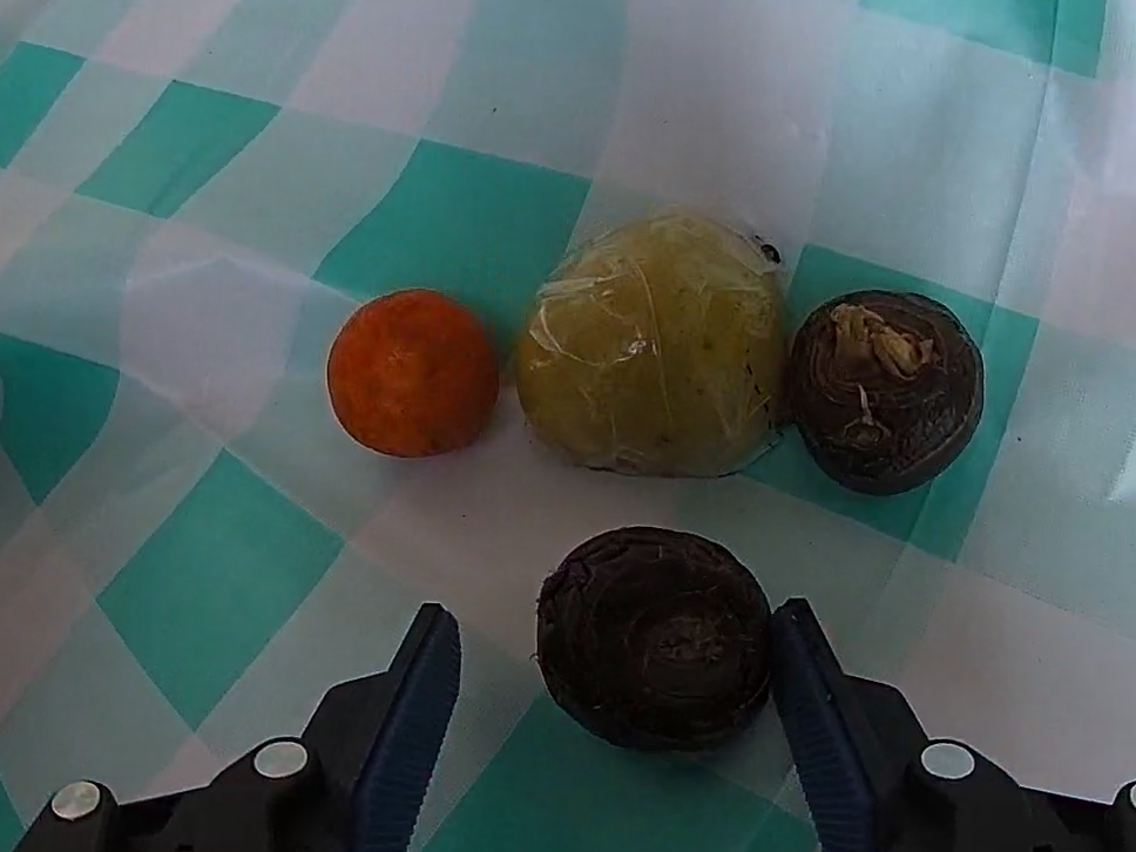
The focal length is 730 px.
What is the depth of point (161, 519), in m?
0.167
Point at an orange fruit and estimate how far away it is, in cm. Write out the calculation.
Pixel: (408, 367)
Opposite edges: (395, 293), (428, 454)
Span in the image = √((428 - 395)² + (454 - 293)²) = 164 px
True span ≈ 3.6 cm
Distance = focal length × true span / span in the image = 730 × 3.6 / 164 = 16.0 cm
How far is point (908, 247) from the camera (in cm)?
14.7
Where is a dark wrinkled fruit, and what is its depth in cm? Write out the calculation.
Pixel: (650, 621)
Opposite edges: (538, 638), (766, 638)
Span in the image = 766 - 538 = 228 px
True span ≈ 3.6 cm
Distance = focal length × true span / span in the image = 730 × 3.6 / 228 = 11.5 cm
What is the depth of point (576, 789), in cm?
11.5
